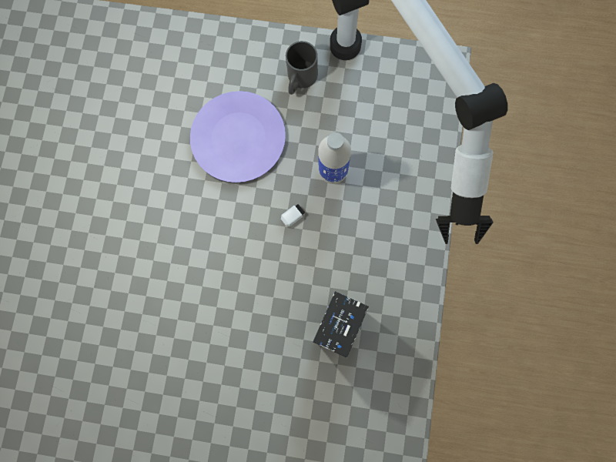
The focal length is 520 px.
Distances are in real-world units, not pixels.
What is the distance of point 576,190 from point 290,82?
1335mm

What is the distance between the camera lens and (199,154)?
1.110 metres

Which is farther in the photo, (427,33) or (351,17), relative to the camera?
(351,17)

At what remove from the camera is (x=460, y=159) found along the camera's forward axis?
818mm

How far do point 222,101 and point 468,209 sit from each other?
0.586 m

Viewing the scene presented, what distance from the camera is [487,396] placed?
179.2 centimetres

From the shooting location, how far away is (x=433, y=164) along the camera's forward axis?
110.7 cm

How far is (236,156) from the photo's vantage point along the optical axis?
1117 mm

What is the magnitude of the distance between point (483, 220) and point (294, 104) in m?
0.492

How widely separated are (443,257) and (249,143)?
47.6cm

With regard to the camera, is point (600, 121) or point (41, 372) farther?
point (600, 121)

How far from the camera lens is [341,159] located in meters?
0.971

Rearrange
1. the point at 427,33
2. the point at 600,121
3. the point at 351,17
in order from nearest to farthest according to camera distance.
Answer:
the point at 427,33, the point at 351,17, the point at 600,121

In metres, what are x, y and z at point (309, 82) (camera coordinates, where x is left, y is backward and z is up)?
(-0.004, -1.125, 0.324)

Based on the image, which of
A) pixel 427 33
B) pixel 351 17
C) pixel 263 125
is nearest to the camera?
pixel 427 33

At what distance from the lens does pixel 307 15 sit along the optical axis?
206.8 centimetres

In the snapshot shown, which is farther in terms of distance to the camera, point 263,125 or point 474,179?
point 263,125

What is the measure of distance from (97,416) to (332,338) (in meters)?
0.517

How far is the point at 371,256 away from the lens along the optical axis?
1075 millimetres

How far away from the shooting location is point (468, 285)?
73.28 inches

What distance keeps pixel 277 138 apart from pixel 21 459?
826 millimetres

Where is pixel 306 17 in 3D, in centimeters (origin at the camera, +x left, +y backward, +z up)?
(0.8, -206.6, 85.3)

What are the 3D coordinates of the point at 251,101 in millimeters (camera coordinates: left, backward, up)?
(124, -1130, 283)
